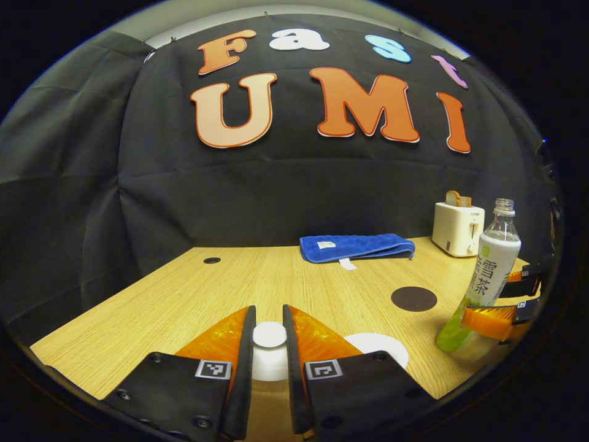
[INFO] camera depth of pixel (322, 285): 39 centimeters
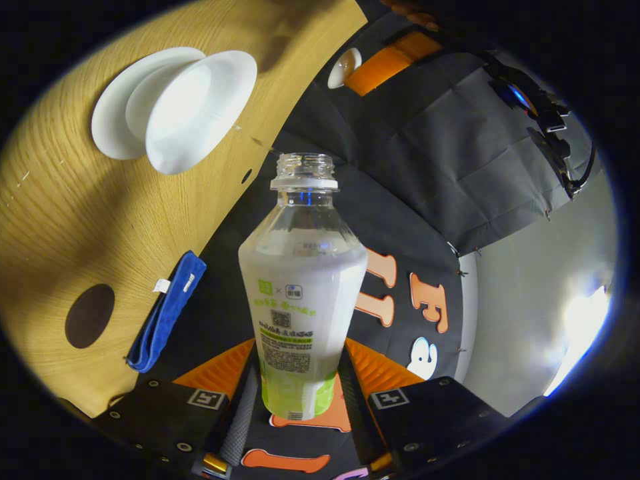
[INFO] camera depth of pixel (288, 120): 74 centimeters
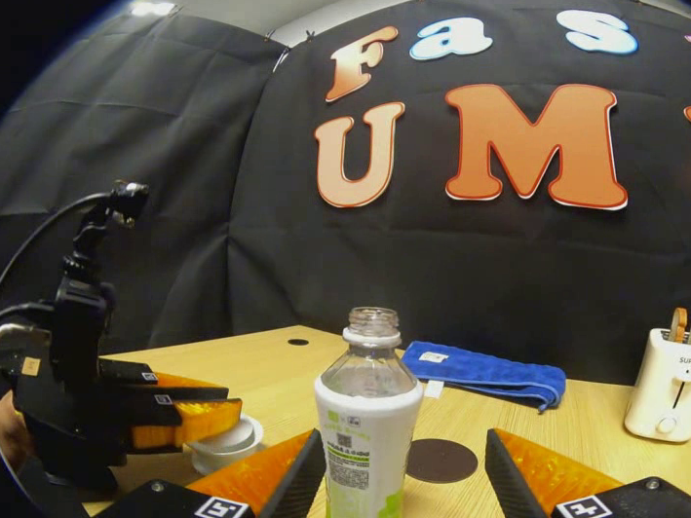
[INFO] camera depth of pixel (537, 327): 48 centimeters
